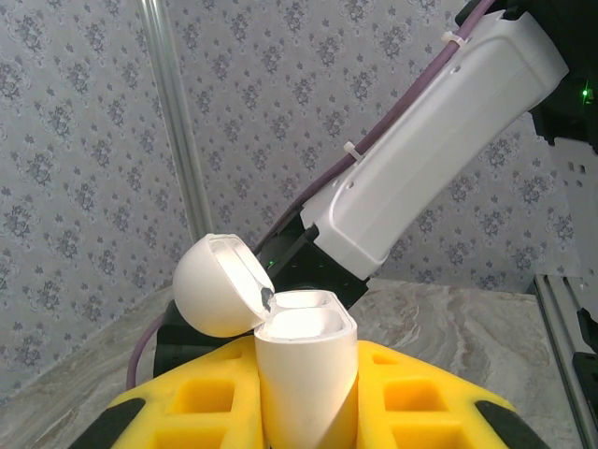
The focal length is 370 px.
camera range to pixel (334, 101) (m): 0.714
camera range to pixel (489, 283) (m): 0.723
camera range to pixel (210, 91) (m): 0.802
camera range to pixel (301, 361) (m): 0.065
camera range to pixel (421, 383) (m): 0.069
